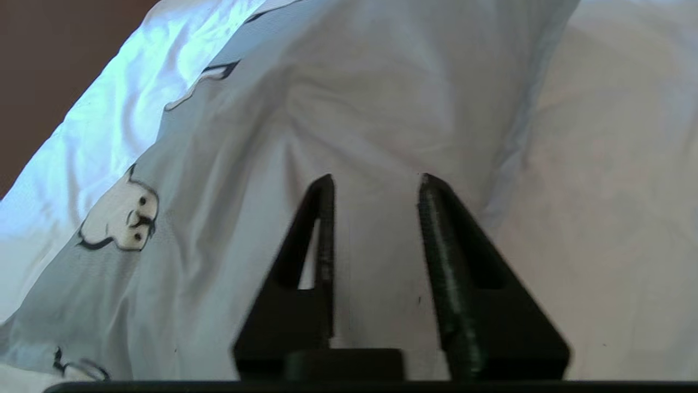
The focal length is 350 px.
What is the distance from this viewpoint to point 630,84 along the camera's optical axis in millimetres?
371

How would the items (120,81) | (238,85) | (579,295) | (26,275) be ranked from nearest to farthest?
(238,85), (579,295), (26,275), (120,81)

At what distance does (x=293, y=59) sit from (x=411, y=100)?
0.247 ft

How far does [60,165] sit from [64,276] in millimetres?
328

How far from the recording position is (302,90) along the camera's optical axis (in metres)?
0.208

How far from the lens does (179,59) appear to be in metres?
0.550

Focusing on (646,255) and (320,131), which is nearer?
(320,131)

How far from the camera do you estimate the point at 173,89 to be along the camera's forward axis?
0.514 meters

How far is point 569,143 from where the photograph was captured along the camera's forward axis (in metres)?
0.349

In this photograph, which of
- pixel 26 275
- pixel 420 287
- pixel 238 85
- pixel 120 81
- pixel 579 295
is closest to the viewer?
pixel 420 287

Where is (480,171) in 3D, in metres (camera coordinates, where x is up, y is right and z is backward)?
(0.016, 0.079, -0.214)

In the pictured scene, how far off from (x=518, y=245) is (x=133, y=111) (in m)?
0.528

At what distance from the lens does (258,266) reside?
0.174 m

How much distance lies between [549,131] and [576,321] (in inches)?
7.57

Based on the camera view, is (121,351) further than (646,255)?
No

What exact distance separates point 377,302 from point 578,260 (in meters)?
0.215

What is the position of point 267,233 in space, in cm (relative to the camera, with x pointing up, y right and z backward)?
(-1.8, -4.2, -17.8)

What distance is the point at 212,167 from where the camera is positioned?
0.646ft

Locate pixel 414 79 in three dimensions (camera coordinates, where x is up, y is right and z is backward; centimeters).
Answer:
(7.3, 3.9, -21.4)

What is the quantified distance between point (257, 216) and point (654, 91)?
0.423m

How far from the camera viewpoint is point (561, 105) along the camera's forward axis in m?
0.376

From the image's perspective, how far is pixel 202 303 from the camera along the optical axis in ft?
0.597

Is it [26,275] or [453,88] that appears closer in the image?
[453,88]
